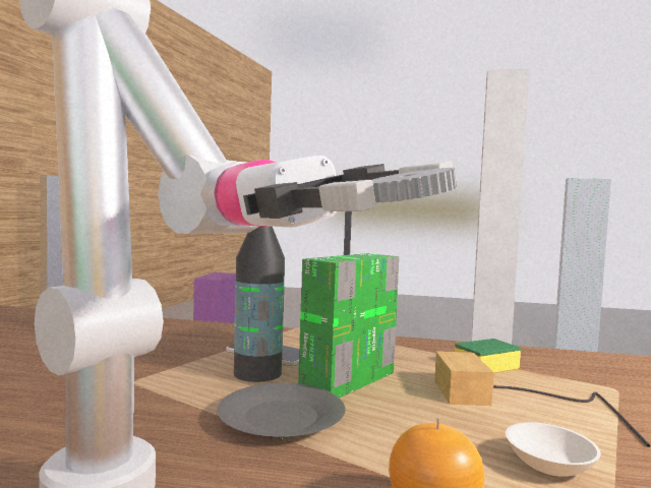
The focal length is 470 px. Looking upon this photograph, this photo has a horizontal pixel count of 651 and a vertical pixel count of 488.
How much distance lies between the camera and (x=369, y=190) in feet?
0.73

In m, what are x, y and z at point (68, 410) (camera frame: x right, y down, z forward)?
(-0.218, 0.141, 0.402)

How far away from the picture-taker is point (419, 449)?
1.303ft

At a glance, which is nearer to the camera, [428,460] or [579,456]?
[428,460]

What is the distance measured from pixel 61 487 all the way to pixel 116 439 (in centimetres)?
5.0

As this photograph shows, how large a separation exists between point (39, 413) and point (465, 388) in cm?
55.4

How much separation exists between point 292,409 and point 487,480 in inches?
9.87

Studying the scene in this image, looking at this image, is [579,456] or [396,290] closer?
[579,456]

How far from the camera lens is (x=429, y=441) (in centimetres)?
40.0

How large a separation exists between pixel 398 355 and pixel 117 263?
59.9cm

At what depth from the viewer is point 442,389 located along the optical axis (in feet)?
2.29

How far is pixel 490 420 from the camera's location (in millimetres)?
614

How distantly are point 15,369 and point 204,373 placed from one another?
0.955 feet

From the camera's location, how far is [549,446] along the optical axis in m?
0.53

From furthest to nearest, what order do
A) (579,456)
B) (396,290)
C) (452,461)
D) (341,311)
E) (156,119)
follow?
(396,290) > (341,311) > (579,456) > (156,119) > (452,461)

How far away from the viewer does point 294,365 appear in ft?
2.62

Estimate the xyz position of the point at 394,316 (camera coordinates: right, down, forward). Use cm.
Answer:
(11.1, 11.8, 76.7)

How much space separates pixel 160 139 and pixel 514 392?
60.9 centimetres

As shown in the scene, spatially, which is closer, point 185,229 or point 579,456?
point 185,229

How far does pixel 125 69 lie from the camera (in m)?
0.40

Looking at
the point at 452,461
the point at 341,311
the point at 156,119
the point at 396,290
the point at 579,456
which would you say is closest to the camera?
the point at 452,461

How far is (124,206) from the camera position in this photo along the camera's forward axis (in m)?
0.41

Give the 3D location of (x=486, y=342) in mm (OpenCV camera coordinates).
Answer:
(288, 175, 847)
